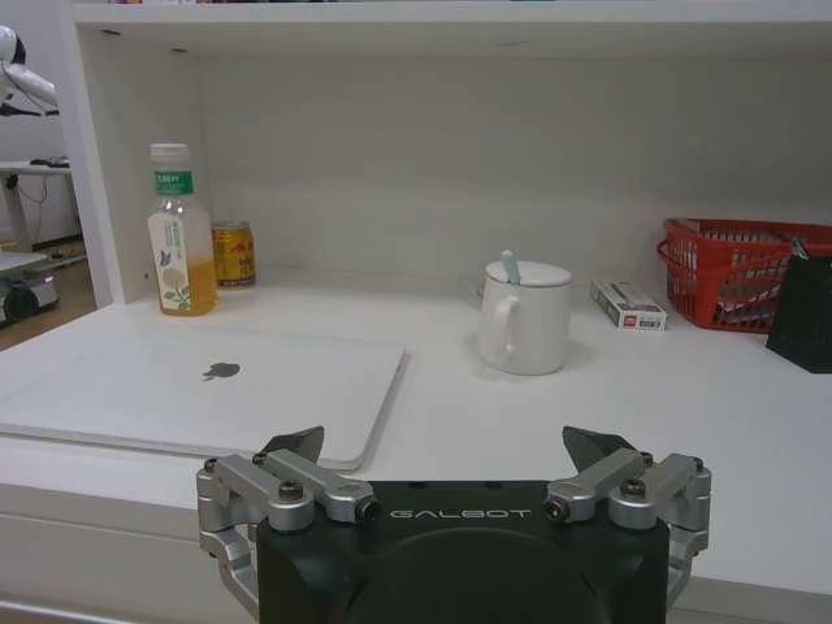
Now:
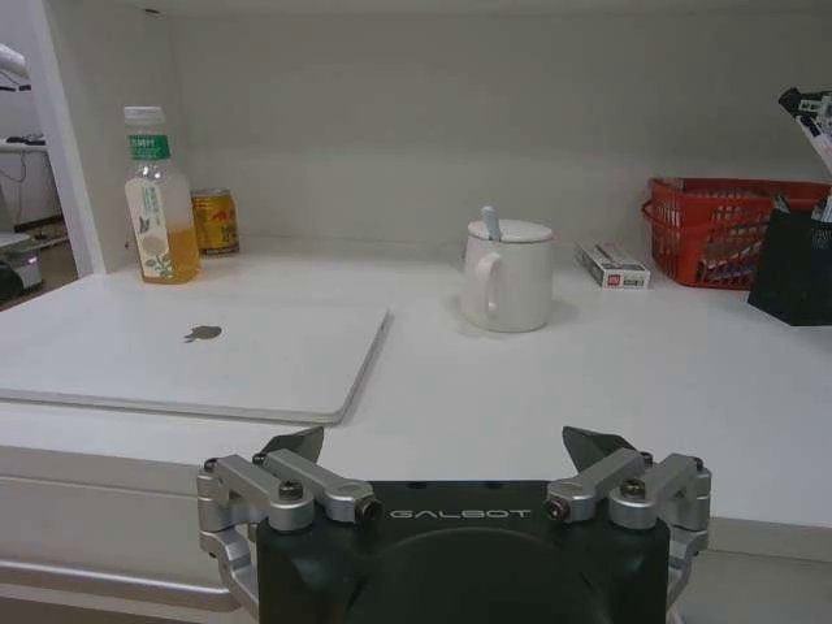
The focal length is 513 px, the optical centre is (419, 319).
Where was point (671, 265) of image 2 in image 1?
[687, 307]
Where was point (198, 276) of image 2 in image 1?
[216, 308]
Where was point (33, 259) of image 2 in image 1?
[49, 278]
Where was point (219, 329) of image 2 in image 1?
[237, 367]
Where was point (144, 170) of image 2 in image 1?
[168, 205]
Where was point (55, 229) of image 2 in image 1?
[72, 248]
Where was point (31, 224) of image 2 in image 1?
[49, 243]
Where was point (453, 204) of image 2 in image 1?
[468, 240]
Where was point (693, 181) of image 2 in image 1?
[709, 222]
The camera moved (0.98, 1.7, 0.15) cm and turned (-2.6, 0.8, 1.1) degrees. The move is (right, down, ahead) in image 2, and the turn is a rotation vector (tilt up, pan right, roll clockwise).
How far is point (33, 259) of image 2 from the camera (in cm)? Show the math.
Match in image 1: (49, 278)
Lens distortion: small
With the camera's turn undone = (49, 278) rotated by (2.6, -0.8, -1.1) degrees = (35, 261)
Disparity in x = 35 - 33 = 2 px, too small to triangulate
Estimated depth ~ 266.3 cm
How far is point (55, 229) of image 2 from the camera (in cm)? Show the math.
Match in image 1: (72, 248)
Lens distortion: small
With the camera's turn undone = (72, 248) rotated by (2.6, -0.8, -1.1) degrees = (57, 230)
Disparity in x = 57 - 55 = 2 px, too small to triangulate
Estimated depth ~ 378.4 cm
